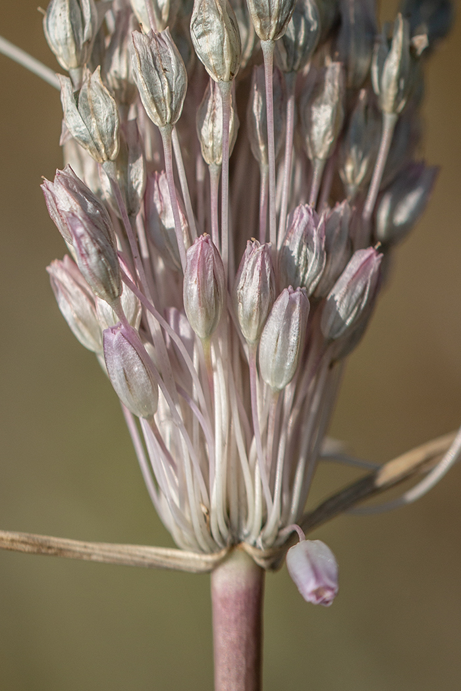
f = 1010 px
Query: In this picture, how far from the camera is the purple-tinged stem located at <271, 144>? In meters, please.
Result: The purple-tinged stem located at <271, 144> is at a depth of 0.059m.
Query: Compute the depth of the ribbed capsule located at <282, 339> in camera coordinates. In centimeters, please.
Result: Measured from the camera, the ribbed capsule located at <282, 339> is 5.8cm away.
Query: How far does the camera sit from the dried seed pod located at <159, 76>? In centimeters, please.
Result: The distance from the camera to the dried seed pod located at <159, 76> is 5.6cm.
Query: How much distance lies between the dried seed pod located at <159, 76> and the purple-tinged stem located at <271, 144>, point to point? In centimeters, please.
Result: Going straight from the dried seed pod located at <159, 76> to the purple-tinged stem located at <271, 144> covers 0.8cm.
